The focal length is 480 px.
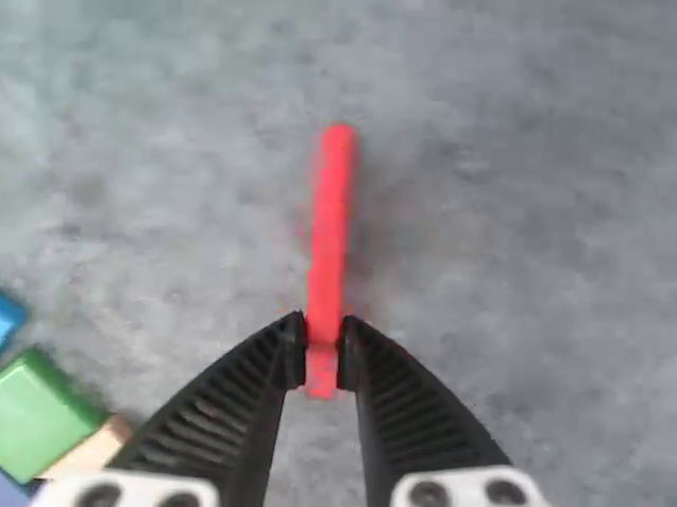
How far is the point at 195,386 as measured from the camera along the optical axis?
9.6 cm

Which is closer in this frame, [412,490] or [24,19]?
[412,490]

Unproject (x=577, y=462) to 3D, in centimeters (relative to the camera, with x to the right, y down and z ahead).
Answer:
(9.1, 8.0, 17.9)

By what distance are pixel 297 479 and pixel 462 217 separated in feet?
0.370

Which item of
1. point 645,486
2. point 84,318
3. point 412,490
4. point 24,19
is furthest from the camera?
point 645,486

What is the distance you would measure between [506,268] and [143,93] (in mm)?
124

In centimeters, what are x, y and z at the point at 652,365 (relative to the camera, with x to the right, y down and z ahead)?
(11.2, 4.2, 16.8)

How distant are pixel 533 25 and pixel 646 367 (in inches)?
4.79

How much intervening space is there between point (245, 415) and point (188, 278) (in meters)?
0.077

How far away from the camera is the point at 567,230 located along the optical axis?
0.154 meters

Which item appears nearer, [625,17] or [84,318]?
[625,17]

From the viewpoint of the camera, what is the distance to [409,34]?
0.138 metres

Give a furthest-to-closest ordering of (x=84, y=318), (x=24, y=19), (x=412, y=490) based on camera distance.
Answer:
(x=84, y=318) > (x=24, y=19) > (x=412, y=490)

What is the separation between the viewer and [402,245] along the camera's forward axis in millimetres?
154

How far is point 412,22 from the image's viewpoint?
5.39 inches

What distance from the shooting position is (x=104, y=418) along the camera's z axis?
167mm

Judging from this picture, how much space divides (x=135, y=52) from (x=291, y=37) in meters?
0.044

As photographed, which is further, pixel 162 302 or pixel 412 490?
pixel 162 302

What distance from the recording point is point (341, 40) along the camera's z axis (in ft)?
0.452

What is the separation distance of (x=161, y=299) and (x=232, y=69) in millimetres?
77

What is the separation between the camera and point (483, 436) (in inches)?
3.38

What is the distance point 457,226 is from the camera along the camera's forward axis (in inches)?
6.03

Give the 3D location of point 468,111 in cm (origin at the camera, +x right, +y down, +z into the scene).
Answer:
(4.0, -4.1, 14.3)
